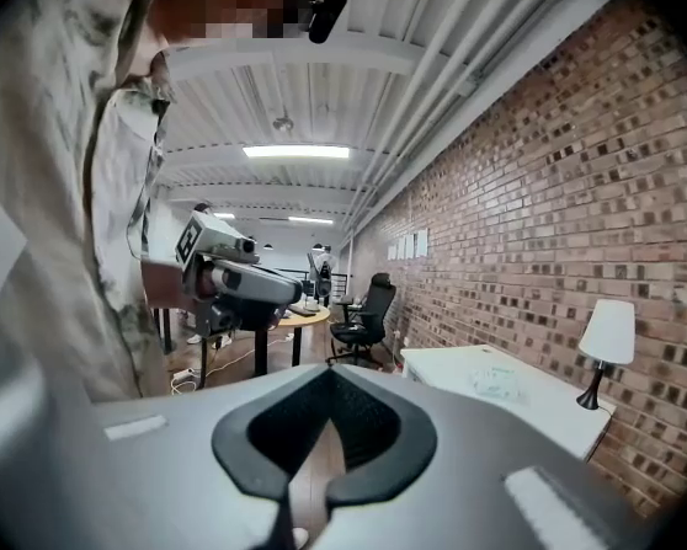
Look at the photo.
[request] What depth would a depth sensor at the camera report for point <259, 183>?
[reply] Looks like 3.81 m.
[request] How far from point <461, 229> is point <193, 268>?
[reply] ~1.58 m
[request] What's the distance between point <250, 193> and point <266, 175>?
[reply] Around 0.75 m.
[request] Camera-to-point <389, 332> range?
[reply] Approximately 2.51 m.
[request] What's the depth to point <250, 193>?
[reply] 3.85 m from the camera.
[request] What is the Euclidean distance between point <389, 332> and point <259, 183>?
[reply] About 4.14 m apart.
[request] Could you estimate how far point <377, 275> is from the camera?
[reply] The depth is 2.22 m.
